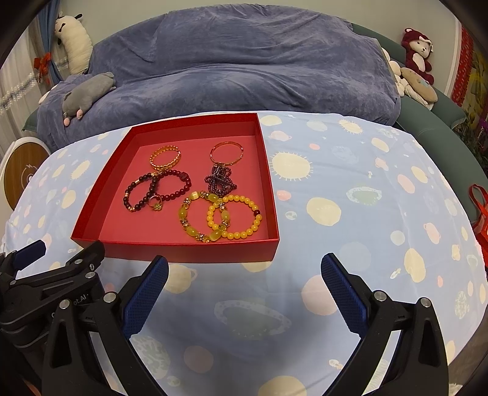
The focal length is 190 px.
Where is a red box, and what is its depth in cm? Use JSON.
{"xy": [143, 234], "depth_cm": 21.3}
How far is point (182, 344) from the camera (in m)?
0.138
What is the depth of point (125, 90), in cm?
79.0
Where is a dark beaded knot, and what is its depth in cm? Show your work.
Pixel: (221, 174)
Edges: (208, 185), (229, 176)
Apparent span = √((229 - 208)² + (185 - 176)²) = 23 px
Real span ≈ 3.1 cm
Distance from the camera = focal length · real span / apparent span = 190 · 3.1 / 23 = 25.6 cm
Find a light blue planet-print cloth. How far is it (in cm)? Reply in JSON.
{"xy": [358, 190], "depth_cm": 25.0}
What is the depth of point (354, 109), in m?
0.751
